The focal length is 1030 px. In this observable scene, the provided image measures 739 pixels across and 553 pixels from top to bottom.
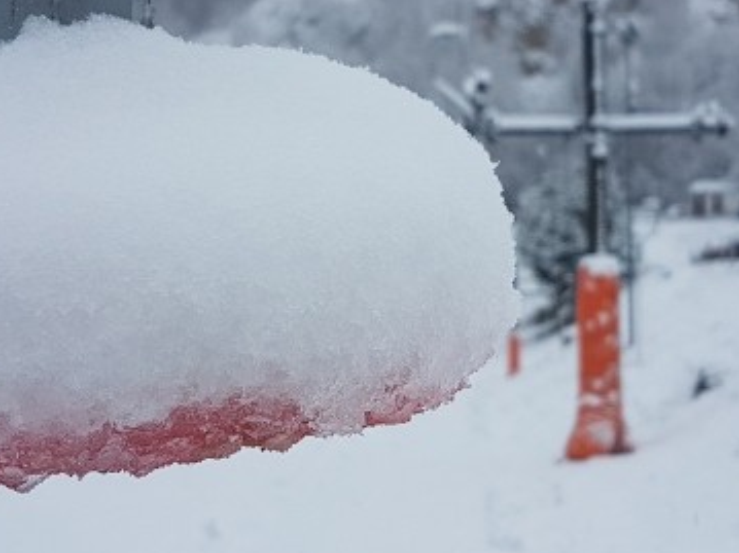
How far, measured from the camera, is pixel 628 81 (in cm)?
1560

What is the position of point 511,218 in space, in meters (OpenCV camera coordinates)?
(0.18, -0.07, 1.26)

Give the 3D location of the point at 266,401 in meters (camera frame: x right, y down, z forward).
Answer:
(-0.09, 0.11, 0.91)

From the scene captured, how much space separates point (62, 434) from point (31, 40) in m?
0.43

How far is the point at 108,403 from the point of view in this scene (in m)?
0.86

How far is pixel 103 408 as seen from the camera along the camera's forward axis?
866 mm

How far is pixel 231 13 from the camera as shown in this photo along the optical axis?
78.4 m

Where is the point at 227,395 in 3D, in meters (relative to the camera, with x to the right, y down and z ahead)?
(-0.12, 0.10, 0.90)

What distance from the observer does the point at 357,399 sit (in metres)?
0.96

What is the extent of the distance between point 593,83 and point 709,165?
53074mm

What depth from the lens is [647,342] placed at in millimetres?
20327

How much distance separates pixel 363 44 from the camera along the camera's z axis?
76913mm

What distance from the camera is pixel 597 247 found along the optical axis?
460 inches

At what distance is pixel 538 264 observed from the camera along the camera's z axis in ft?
117
